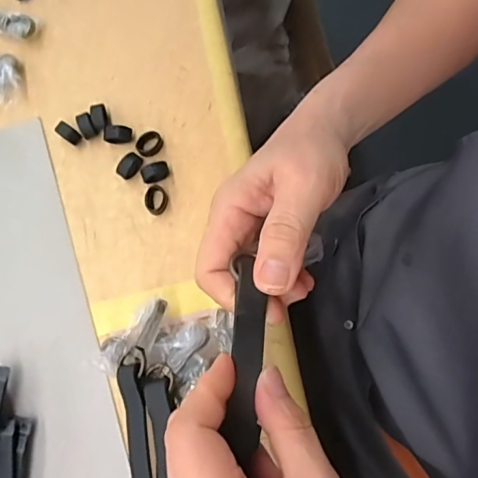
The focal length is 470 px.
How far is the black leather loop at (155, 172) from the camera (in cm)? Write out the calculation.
Endpoints: (141, 176), (168, 167)
Physical span ~ 2.1 cm
Span in pixels = sqrt((168 - 141)**2 + (176 - 167)**2) = 28 px
Depth = focal length * physical span / span in pixels = 470 * 2.1 / 28 = 35.2 cm
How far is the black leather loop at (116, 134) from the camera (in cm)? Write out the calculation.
Endpoints: (103, 133), (132, 136)
Physical span ~ 2.3 cm
Span in pixels = sqrt((132 - 103)**2 + (136 - 133)**2) = 29 px
Depth = focal length * physical span / span in pixels = 470 * 2.3 / 29 = 37.3 cm
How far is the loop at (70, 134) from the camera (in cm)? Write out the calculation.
Endpoints: (56, 124), (80, 142)
Physical span ~ 2.3 cm
Span in pixels = sqrt((80 - 56)**2 + (142 - 124)**2) = 30 px
Depth = focal length * physical span / span in pixels = 470 * 2.3 / 30 = 36.0 cm
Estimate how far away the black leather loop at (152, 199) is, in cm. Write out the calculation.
Endpoints: (156, 184), (156, 216)
Physical span ~ 2.4 cm
Span in pixels = 216 - 184 = 32 px
Depth = focal length * physical span / span in pixels = 470 * 2.4 / 32 = 35.2 cm
